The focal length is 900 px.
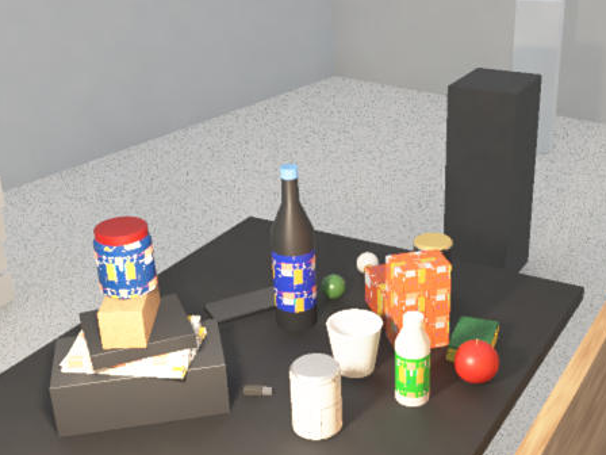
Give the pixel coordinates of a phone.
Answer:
(241, 305)

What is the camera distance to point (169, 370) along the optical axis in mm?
1339

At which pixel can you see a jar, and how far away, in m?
(125, 257), 1.304 m

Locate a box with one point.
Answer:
(418, 293)

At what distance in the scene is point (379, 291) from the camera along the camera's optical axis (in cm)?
161.3

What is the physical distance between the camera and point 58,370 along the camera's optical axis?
1374 millimetres

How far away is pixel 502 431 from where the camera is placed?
2.361 meters

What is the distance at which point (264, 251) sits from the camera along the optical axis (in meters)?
1.935

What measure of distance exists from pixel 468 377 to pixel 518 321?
245mm

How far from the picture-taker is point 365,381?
4.807ft

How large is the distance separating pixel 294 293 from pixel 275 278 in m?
0.044

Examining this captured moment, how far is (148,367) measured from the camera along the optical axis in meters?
1.348

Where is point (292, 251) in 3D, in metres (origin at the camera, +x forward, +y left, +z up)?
(1.556, 0.017, -0.041)

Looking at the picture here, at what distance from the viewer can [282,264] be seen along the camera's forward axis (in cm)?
157.3

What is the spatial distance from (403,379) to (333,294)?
1.158ft

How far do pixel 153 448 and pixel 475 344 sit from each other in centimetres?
52.6

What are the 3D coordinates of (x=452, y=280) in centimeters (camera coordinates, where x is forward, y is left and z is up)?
(177.3, -29.7, -10.7)

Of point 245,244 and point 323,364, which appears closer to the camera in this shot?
point 323,364
